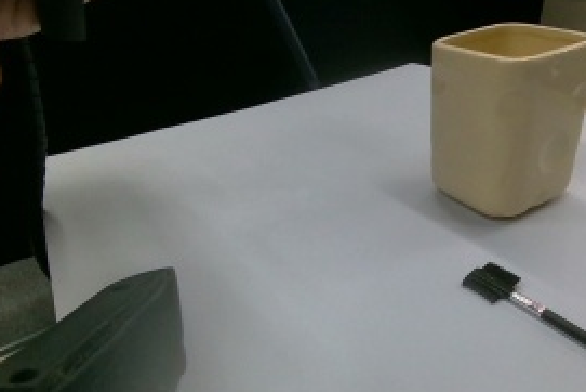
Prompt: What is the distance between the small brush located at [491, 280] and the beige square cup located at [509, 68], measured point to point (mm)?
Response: roughly 120 millimeters

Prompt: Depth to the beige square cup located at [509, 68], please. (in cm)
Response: 26.1 centimeters, roughly.

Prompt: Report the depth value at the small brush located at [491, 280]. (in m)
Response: I'd estimate 0.270 meters.

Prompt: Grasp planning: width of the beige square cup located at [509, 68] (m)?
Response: I'd estimate 0.095 meters.

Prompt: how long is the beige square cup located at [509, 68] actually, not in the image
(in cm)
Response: It's 13.7 centimeters long.

